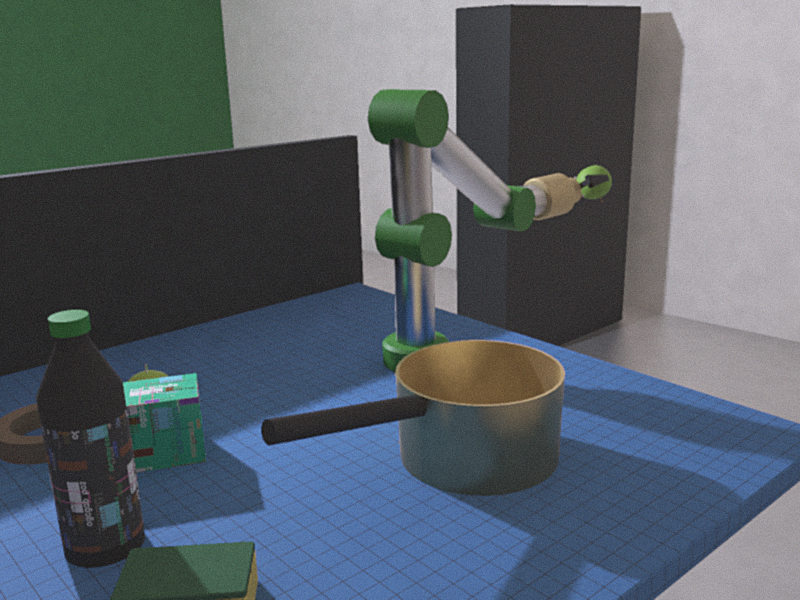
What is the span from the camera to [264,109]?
4.560 metres

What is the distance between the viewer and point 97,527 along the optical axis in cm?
66.2

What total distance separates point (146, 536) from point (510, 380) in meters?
0.409

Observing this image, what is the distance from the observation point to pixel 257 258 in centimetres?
130.2

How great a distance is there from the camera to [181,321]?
123.5 centimetres

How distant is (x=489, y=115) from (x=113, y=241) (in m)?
1.602

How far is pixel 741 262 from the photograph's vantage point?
292.1cm

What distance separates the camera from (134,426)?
80.6 cm

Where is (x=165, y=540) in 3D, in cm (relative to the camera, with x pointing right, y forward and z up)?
(-20.7, 70.7, -21.2)

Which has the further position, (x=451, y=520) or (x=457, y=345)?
(x=457, y=345)

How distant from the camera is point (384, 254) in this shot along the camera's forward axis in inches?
40.69

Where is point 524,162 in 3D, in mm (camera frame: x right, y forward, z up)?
(393, 2534, 435)

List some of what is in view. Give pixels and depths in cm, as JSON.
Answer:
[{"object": "pot", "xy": [459, 431], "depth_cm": 74.4}]

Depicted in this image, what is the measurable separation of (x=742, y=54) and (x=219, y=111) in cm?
299.4

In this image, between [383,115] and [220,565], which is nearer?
[220,565]

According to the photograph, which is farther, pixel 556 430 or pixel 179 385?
pixel 179 385

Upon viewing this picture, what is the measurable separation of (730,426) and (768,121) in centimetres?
219.4

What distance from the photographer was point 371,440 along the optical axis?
875mm
